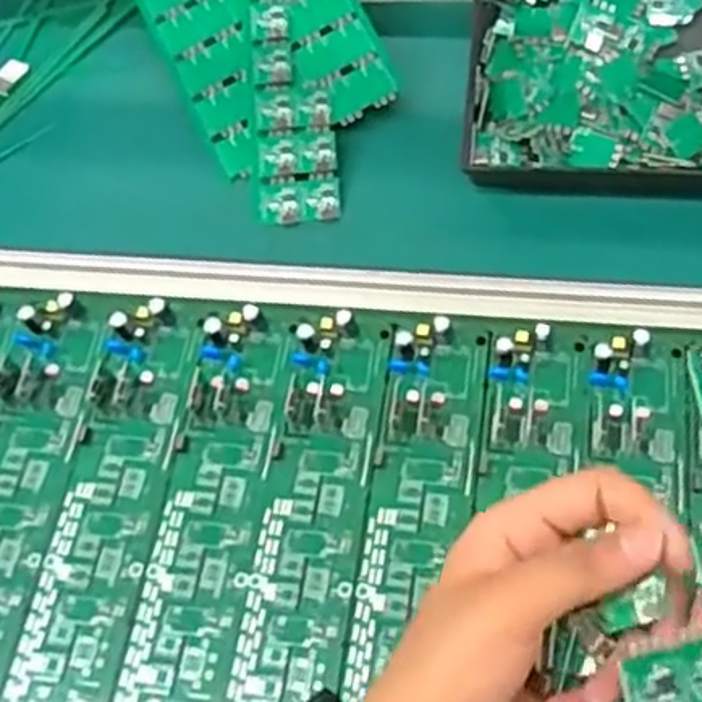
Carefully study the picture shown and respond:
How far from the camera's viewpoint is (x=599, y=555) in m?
0.314

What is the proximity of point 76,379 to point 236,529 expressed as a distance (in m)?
0.126

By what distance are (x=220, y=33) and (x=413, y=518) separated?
0.306 metres

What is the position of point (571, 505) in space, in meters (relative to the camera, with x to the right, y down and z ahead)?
(0.076, 0.052, 0.337)

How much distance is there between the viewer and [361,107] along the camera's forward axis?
549 millimetres

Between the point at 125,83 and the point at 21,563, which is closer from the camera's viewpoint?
the point at 21,563

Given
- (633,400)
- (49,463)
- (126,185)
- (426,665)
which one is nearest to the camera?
(426,665)

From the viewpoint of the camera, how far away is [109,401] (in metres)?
0.524

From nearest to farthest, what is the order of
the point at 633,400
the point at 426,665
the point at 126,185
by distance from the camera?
the point at 426,665 < the point at 633,400 < the point at 126,185

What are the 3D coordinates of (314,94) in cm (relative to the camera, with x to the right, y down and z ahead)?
(-2.1, -14.6, 55.3)

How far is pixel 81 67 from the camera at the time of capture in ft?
2.026

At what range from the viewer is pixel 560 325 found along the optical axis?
0.496 meters

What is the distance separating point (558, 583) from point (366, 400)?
0.664ft

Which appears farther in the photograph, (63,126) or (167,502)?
(63,126)

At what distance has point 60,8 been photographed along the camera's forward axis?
656 millimetres

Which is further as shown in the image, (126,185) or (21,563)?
(126,185)

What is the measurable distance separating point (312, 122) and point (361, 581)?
0.250 m

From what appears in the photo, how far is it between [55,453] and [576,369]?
0.265 meters

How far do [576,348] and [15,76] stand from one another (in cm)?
39.1

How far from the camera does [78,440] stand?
20.49 inches

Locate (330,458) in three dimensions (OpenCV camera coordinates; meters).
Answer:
(-0.009, 0.051, 0.491)

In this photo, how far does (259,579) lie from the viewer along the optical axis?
0.470 metres

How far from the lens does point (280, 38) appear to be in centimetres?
56.3
